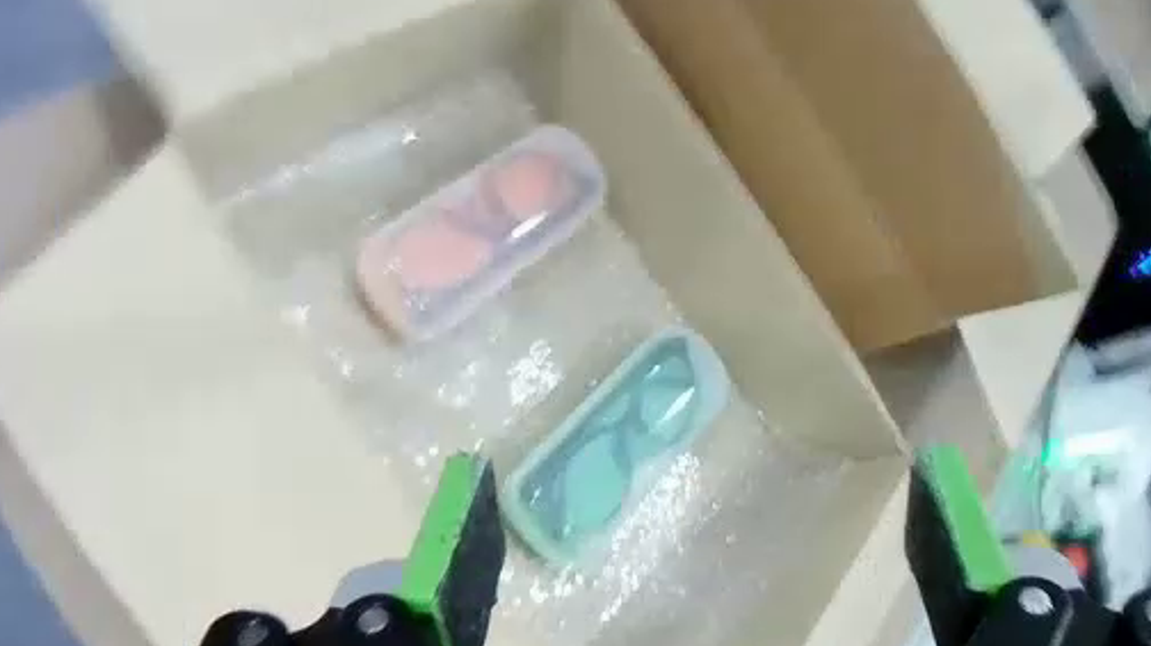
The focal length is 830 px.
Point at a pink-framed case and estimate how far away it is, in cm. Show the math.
Location: (478, 231)
Edge pixels: (450, 184), (513, 279)
Size in the image = √((513 - 450)² + (279 - 184)²) = 114 px
True size ≈ 6.2 cm
Distance from the camera = focal length × true size / size in the image = 830 × 6.2 / 114 = 45.1 cm
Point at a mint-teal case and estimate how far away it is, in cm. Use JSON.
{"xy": [608, 446], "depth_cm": 43.3}
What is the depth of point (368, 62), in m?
0.372
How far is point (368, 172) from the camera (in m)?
0.436
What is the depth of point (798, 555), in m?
0.482
